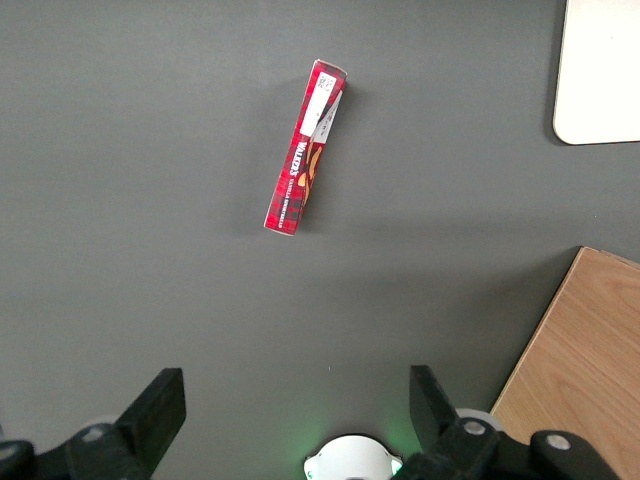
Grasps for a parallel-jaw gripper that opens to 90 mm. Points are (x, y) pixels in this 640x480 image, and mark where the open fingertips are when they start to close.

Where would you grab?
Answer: [[273, 139], [329, 161]]

